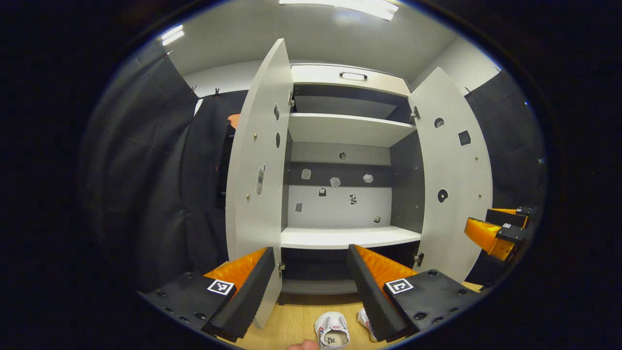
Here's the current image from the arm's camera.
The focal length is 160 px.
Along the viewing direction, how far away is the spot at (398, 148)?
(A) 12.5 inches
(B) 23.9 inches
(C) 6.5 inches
B
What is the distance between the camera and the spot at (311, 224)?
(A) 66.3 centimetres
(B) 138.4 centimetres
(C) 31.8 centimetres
A
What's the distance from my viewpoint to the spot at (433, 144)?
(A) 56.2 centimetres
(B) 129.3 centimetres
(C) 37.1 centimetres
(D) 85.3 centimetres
C
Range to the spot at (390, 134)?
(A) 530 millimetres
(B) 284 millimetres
A
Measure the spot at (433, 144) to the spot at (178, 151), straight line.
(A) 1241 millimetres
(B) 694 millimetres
A
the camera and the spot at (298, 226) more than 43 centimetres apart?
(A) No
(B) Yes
B
